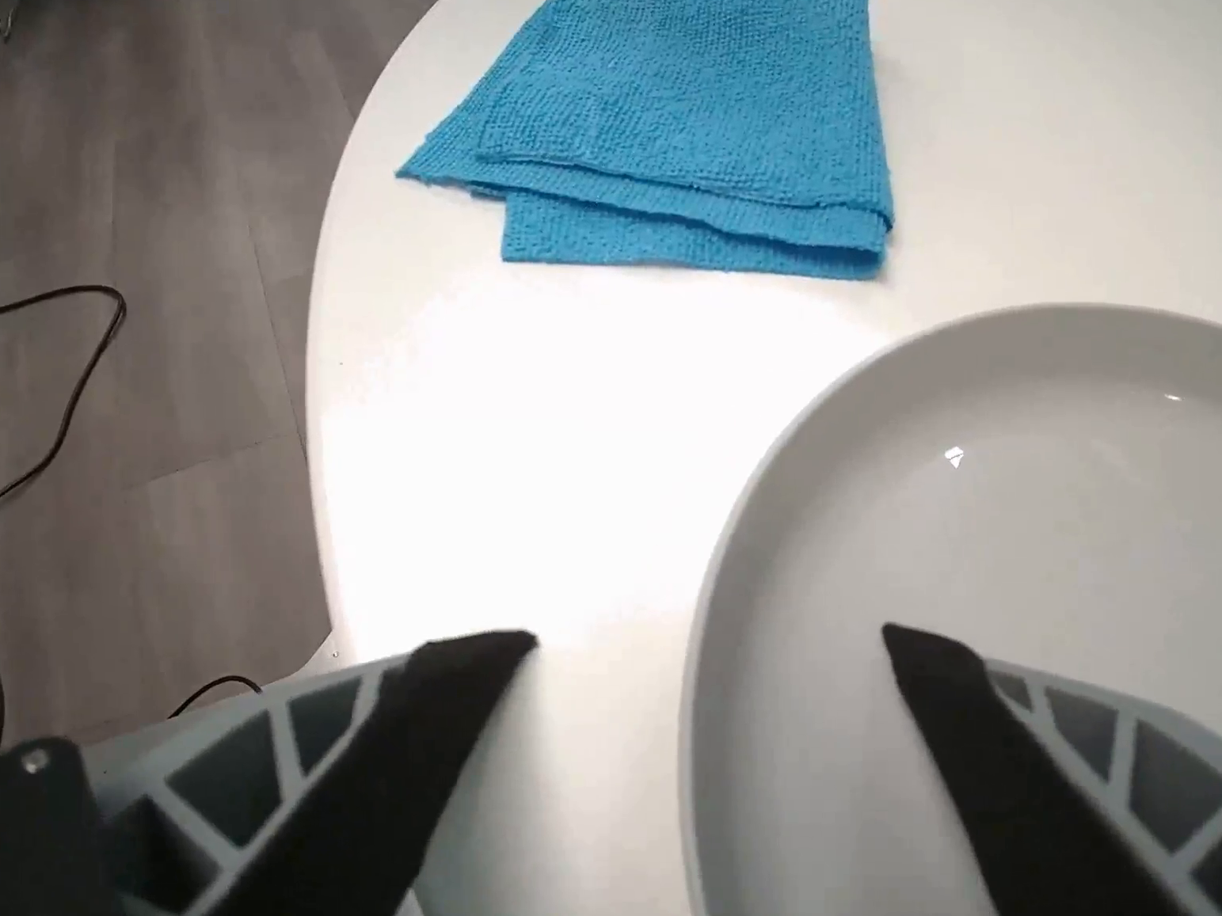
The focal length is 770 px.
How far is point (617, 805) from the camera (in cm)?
11.2
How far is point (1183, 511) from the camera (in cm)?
15.1
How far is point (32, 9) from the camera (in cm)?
197.6
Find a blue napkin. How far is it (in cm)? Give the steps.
Position in the image: (674, 123)
Opposite edges: (445, 116), (881, 122)
Size in the image = sqrt((881 - 445)^2 + (122 - 116)^2) = 436 px
Actual size: about 12.9 cm
Distance from the camera = focal length * actual size / size in the image = 770 * 12.9 / 436 = 22.8 cm
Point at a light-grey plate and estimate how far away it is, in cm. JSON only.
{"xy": [1176, 506], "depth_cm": 15.2}
